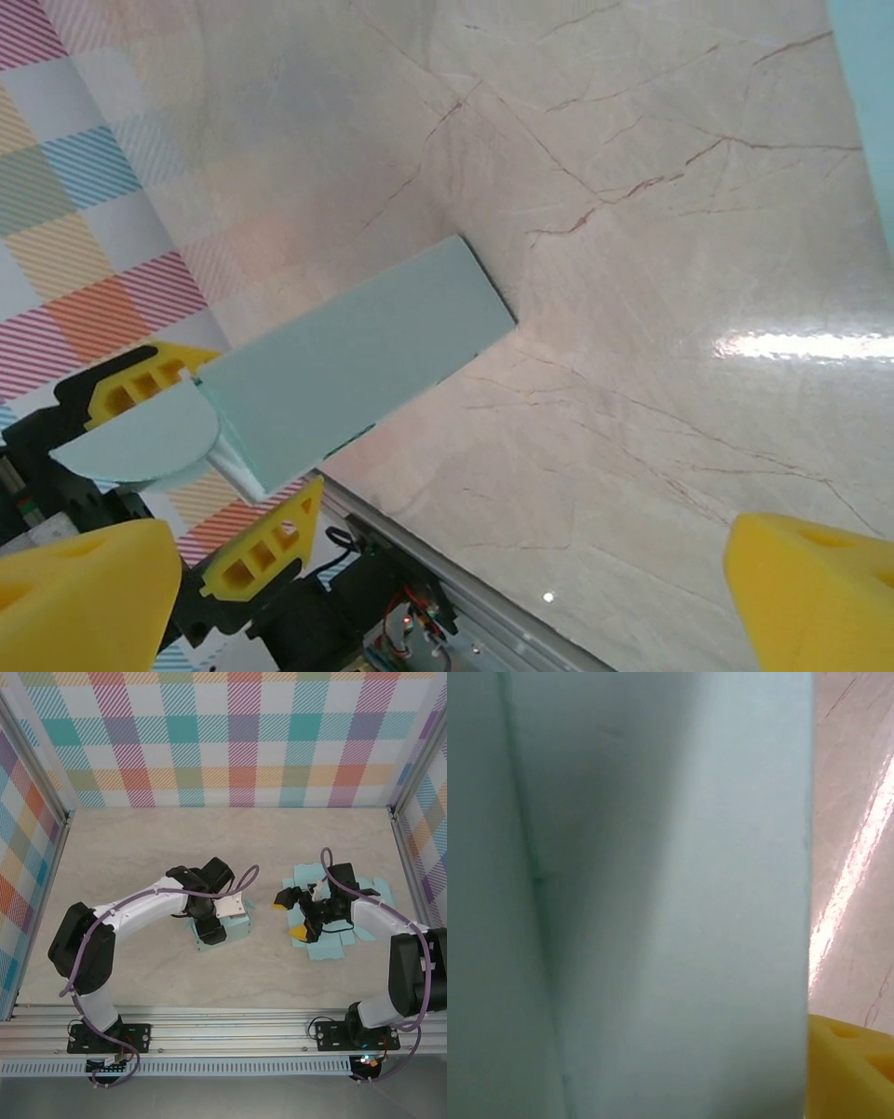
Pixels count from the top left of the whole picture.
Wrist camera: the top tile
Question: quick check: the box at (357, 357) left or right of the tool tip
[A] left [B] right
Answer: [A]

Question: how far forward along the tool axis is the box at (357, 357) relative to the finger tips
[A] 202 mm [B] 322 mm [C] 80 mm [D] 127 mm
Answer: [C]

